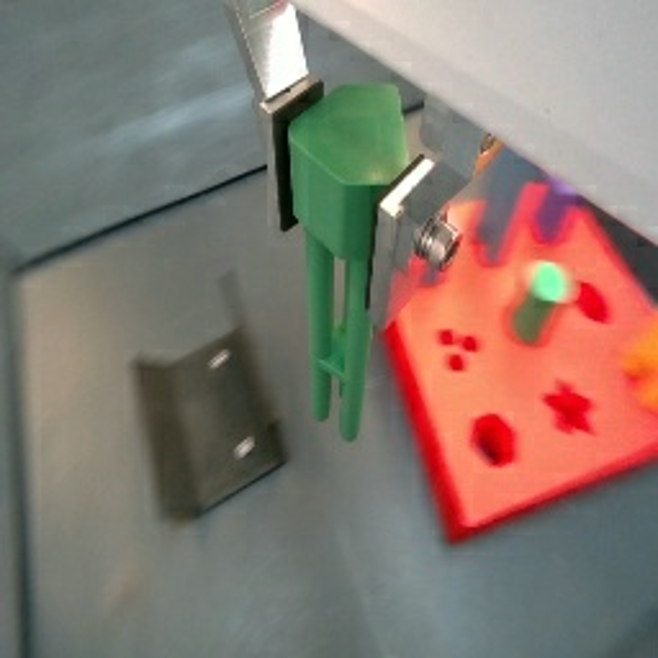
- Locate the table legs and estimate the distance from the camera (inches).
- no table legs in this image
